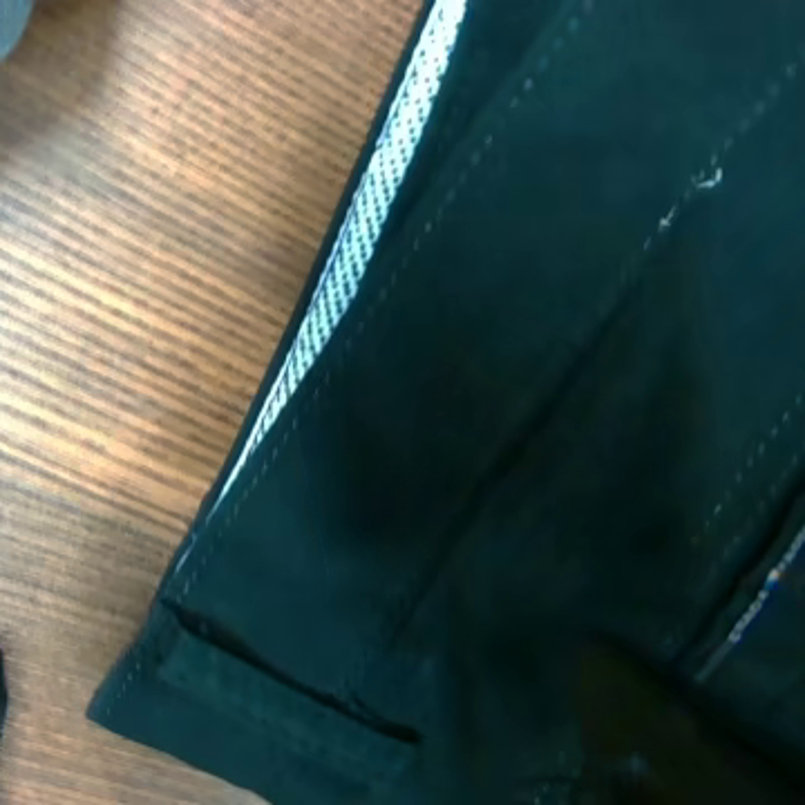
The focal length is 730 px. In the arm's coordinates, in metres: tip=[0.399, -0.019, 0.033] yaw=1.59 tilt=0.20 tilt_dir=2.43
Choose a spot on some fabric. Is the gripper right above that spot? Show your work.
Fabric: pixel (636, 432)
Where the gripper would land: (260, 514)
Error right in the picture ≈ 0.074 m
Error up in the picture ≈ 0.014 m
Picture right, in the arm's axes = (cos(yaw), sin(yaw)) = (cos(1.59), sin(1.59)) = (-0.019, 1.000)
Picture up, in the arm's axes = (-sin(yaw), cos(yaw)) = (-1.000, -0.019)
Move = error right × picture right + error up × picture up = 0.074 × (-0.019, 1.000) + 0.014 × (-1.000, -0.019) = (-0.015, 0.074) m
New position = tip + move = (0.399, -0.019) + (-0.015, 0.074) = (0.384, 0.055) m
Distance to move = √((-0.015)² + 0.074²) = 0.076 m
Lined up (within 0.02 m)? 0.076 ≥ 0.02, so no
